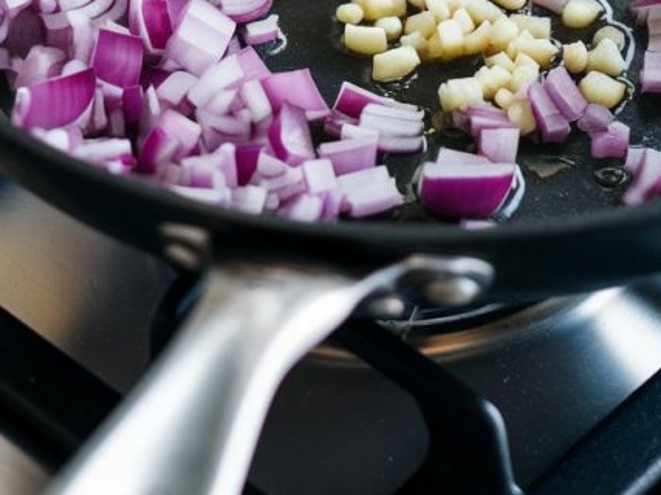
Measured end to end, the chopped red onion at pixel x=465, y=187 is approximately 0.026 m.
